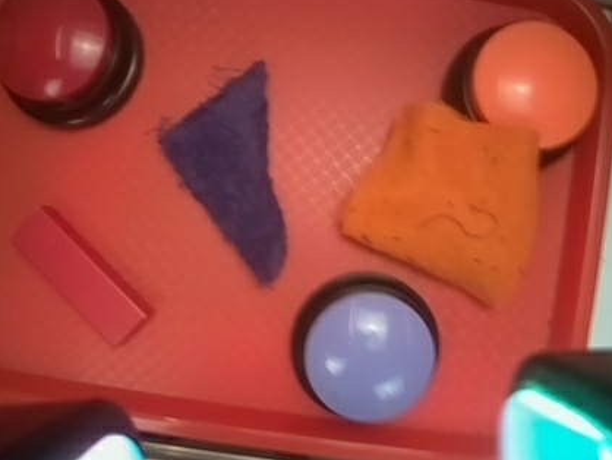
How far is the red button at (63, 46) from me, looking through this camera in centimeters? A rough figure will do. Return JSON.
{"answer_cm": 27}
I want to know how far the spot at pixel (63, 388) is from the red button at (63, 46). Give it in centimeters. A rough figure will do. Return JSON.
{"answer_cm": 20}
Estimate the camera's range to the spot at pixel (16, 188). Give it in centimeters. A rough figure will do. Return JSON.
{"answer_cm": 30}
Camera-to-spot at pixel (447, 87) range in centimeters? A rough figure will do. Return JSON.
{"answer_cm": 30}
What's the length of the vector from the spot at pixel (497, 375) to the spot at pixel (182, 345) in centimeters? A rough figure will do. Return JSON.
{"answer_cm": 20}
